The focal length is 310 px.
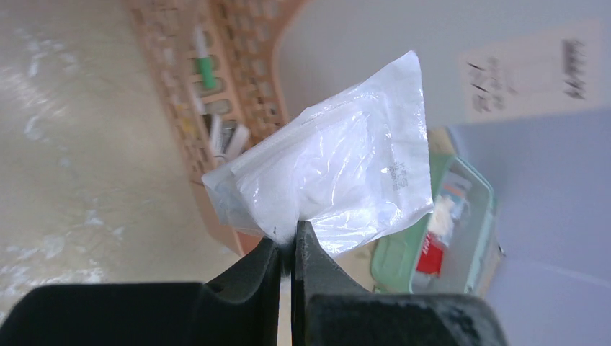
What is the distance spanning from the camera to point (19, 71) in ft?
0.784

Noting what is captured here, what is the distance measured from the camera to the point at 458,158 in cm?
53.9

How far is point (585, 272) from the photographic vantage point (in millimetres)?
809

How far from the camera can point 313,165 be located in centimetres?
12.9

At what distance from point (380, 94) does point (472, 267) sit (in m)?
0.615

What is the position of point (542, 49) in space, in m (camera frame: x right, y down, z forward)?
(0.149, -0.081, 0.196)

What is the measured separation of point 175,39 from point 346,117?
0.254 metres

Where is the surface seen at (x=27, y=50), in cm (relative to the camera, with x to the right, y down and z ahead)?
(-22.2, -9.8, 24.1)

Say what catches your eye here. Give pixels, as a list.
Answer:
- clear plastic packet (339,180)

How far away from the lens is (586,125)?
50.9cm

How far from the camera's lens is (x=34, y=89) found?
245 mm

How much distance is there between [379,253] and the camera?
0.527 m

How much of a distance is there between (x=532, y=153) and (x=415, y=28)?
0.537m

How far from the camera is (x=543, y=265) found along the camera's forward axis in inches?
35.43

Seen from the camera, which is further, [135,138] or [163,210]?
[163,210]

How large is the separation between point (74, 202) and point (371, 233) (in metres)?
0.264

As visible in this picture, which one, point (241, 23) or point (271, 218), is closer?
point (271, 218)

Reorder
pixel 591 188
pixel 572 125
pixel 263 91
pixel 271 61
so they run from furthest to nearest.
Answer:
pixel 591 188 > pixel 572 125 > pixel 263 91 > pixel 271 61
